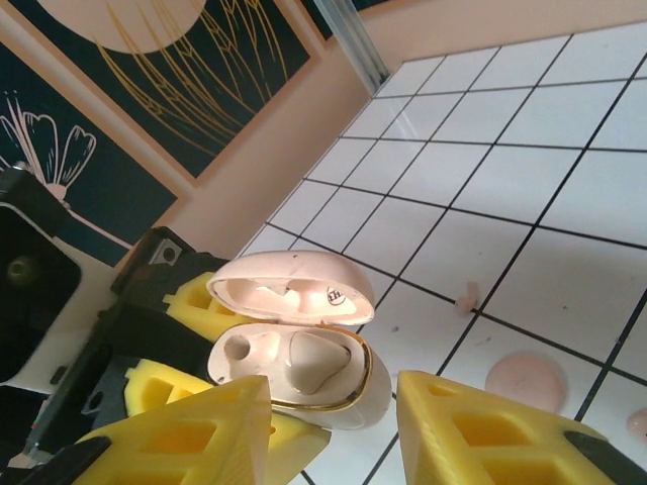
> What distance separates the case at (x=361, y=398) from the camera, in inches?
around 3.9 inches
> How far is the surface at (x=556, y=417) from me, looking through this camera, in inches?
around 2.6 inches
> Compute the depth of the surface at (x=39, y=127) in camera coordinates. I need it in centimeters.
around 53.0 centimeters
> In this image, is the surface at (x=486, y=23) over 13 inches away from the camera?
yep
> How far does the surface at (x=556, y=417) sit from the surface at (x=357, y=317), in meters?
around 0.052 meters
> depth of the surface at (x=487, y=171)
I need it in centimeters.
around 44.5 centimeters
